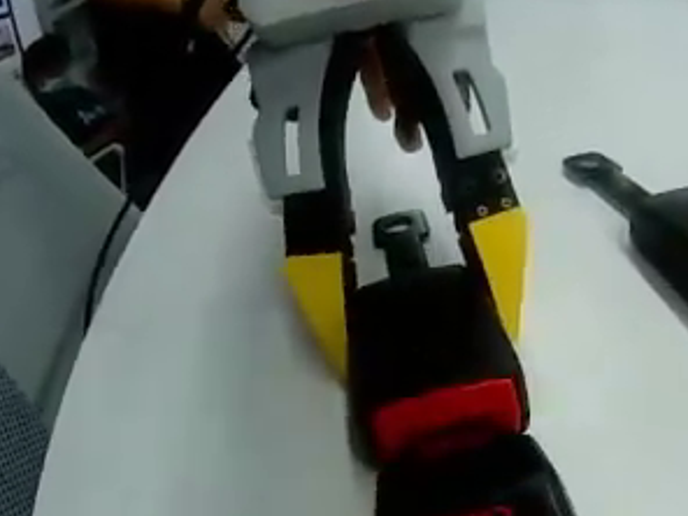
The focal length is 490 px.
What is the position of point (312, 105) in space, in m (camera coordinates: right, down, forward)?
(-0.014, -0.057, 0.180)

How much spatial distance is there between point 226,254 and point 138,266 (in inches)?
3.29

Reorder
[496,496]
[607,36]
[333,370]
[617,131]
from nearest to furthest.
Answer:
[496,496] < [333,370] < [617,131] < [607,36]

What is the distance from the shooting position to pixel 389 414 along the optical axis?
129 mm

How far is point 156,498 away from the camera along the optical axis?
0.161 m

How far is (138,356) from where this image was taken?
0.787 feet

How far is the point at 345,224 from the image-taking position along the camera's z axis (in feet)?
0.594

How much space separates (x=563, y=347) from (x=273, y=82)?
147mm

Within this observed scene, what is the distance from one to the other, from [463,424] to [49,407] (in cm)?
26.5

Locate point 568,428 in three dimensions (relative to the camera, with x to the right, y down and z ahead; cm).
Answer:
(6.8, 5.2, 13.3)

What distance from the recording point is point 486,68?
0.561 ft

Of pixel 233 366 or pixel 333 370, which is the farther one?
pixel 233 366

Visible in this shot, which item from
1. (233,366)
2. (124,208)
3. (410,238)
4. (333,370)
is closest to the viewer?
(333,370)

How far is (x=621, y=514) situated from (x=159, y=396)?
0.192 metres

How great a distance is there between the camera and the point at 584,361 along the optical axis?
0.152 metres

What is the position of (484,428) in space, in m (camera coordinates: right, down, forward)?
(0.038, 0.047, 0.126)

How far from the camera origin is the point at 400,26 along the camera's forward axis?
0.173 meters

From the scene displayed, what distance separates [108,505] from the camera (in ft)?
0.543

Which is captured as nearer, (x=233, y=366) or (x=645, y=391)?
(x=645, y=391)

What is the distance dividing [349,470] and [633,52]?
57.5cm

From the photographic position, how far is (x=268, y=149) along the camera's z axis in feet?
0.605

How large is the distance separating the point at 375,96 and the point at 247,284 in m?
0.115

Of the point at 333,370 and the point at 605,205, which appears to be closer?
the point at 333,370
